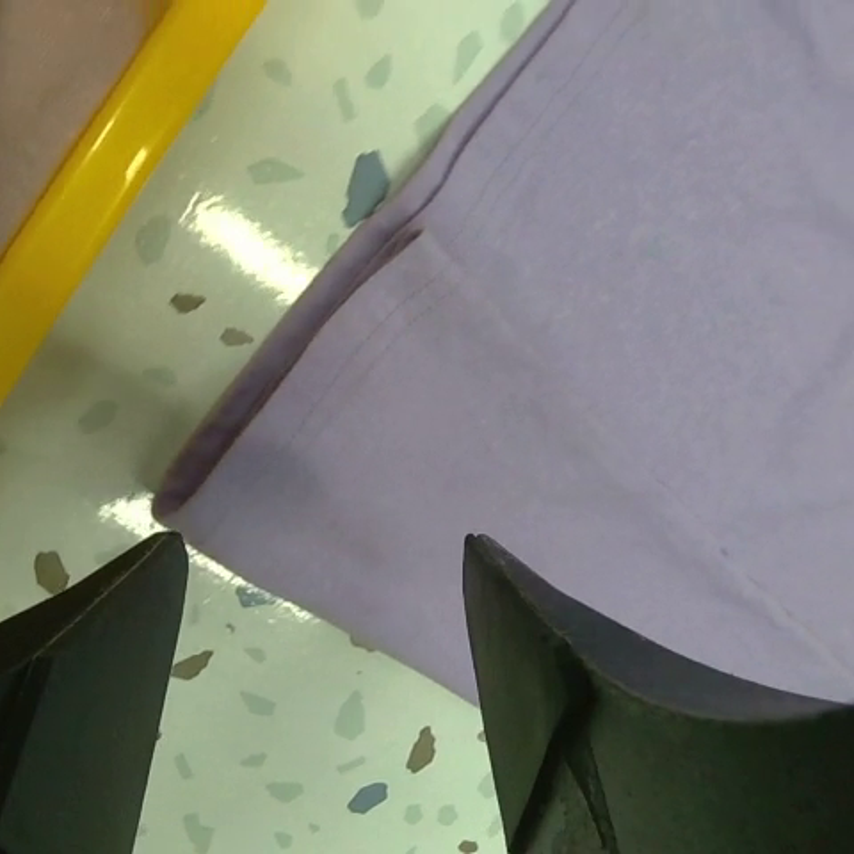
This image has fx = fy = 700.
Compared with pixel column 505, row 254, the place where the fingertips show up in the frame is lower.
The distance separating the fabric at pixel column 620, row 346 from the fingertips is 6 inches.
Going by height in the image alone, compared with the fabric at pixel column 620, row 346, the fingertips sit lower.
